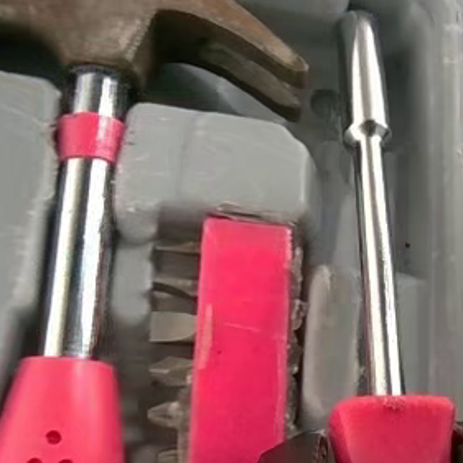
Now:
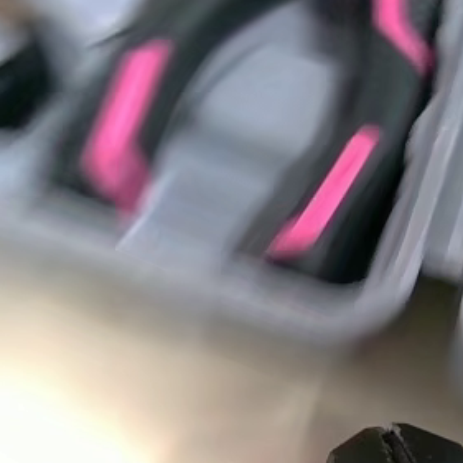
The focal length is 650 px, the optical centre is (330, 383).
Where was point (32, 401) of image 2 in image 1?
out of view
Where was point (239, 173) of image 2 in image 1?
out of view
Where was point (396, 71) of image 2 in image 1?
out of view
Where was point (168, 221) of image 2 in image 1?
out of view
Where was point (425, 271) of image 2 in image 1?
out of view
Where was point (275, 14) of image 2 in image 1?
out of view
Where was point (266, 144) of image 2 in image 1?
out of view
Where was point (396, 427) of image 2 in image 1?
out of view
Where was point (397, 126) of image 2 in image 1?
out of view
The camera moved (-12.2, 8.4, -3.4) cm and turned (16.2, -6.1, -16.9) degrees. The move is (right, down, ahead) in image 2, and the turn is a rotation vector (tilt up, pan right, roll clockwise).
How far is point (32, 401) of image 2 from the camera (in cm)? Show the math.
Match in image 1: out of view, so can't triangulate
Depth by eye ≈ 9.3 cm
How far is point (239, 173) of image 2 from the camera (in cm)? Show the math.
Match in image 1: out of view, so can't triangulate
Depth by eye ≈ 10.0 cm
